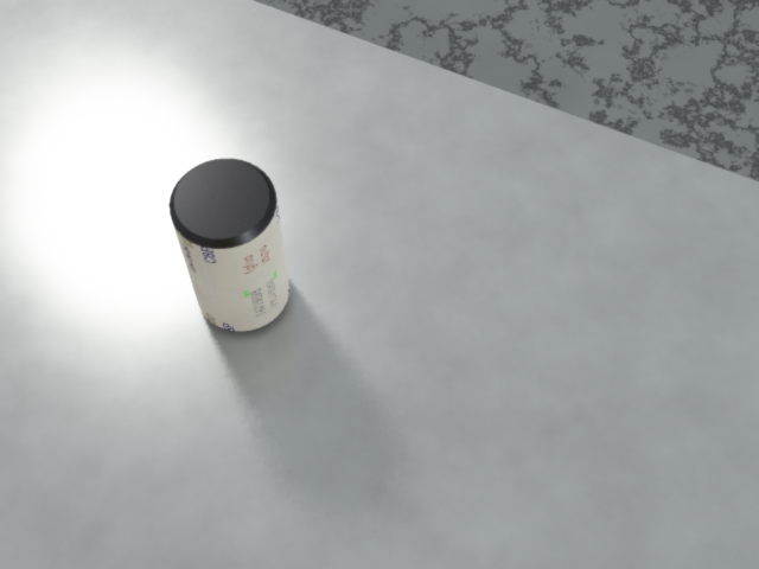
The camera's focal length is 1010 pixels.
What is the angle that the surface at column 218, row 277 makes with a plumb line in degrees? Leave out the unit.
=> 0
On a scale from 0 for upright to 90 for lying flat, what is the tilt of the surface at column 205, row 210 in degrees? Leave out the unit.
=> 90
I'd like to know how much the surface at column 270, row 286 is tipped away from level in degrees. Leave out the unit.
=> 90
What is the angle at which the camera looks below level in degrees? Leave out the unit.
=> 61
